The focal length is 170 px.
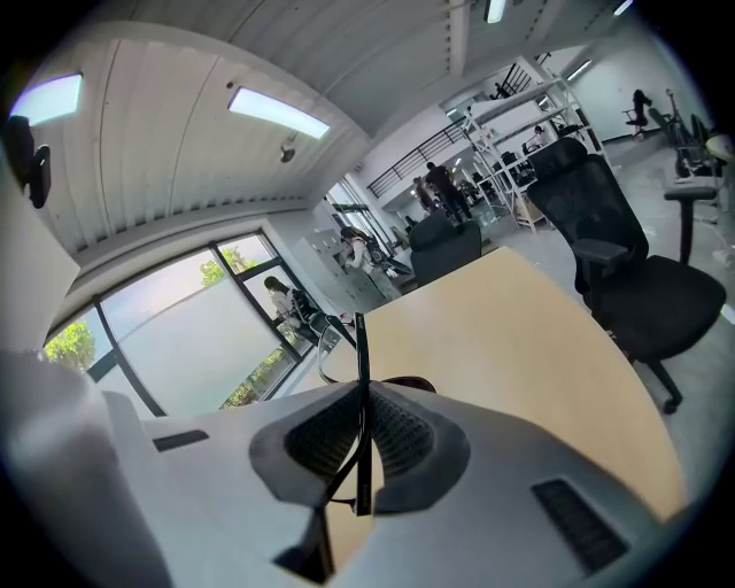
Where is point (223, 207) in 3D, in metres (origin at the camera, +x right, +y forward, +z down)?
(-1.965, 1.843, -1.248)

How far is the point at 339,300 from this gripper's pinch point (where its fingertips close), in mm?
2660

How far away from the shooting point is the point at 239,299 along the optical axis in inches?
81.67

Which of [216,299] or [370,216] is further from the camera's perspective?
[370,216]

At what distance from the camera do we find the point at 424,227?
925 millimetres

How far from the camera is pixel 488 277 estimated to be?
527 millimetres

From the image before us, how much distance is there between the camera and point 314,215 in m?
3.48

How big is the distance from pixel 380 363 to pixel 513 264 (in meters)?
0.55

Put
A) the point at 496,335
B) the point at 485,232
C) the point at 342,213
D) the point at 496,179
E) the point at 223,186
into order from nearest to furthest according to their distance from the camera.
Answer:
the point at 496,335 < the point at 223,186 < the point at 496,179 < the point at 485,232 < the point at 342,213

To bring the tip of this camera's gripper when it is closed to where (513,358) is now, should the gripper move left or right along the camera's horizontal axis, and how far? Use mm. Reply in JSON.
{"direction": "right", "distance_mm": 290}

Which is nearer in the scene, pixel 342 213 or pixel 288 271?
pixel 288 271

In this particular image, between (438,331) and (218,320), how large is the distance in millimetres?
2417

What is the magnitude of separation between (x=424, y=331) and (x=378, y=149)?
644.3cm

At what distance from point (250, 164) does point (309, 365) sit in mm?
2690

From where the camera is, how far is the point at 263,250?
8.740ft

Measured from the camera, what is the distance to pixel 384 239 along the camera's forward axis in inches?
198.18

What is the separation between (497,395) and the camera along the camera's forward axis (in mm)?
232

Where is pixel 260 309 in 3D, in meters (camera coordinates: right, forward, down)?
(-1.475, 2.212, 0.168)

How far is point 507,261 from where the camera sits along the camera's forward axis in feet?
1.69

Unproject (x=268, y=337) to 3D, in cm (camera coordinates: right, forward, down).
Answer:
(-135.5, 220.3, 55.0)

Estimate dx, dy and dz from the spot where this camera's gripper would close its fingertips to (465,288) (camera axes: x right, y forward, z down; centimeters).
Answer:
(36.3, 46.2, -8.4)

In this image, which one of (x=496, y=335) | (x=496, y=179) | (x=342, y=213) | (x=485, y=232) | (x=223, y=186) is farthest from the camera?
(x=342, y=213)

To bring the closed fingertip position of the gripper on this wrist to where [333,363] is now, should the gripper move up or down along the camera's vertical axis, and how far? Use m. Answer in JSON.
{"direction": "down", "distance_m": 0.249}

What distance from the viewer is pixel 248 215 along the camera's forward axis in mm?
2207

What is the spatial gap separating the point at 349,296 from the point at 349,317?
1.199 feet

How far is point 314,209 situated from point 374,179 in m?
2.83
